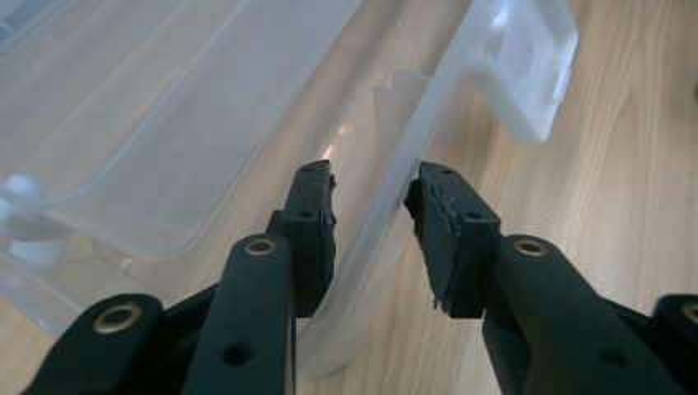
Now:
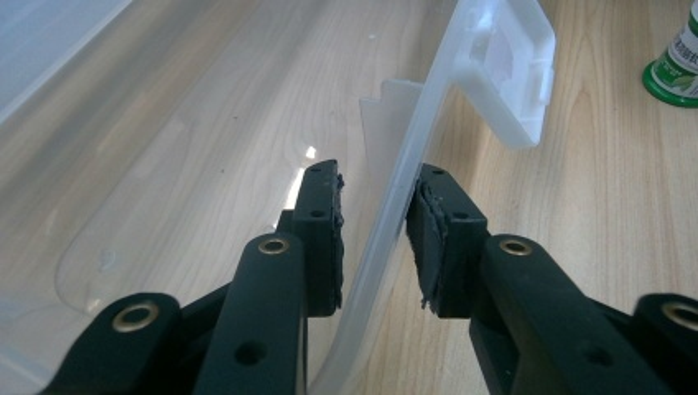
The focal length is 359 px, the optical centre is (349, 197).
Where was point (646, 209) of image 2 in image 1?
[685, 232]
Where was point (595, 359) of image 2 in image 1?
on the gripper
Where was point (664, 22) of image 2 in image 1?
out of view
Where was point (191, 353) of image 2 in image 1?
on the gripper
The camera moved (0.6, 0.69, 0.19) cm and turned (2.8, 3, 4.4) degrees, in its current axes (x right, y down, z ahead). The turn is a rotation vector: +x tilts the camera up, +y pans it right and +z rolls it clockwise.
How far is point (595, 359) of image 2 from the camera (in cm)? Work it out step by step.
Match in image 1: it moves with the camera, so can't triangulate
Depth ≈ 5.1 cm
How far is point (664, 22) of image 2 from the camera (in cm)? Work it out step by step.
Match in image 1: out of view, so can't triangulate
Depth ≈ 23.8 cm
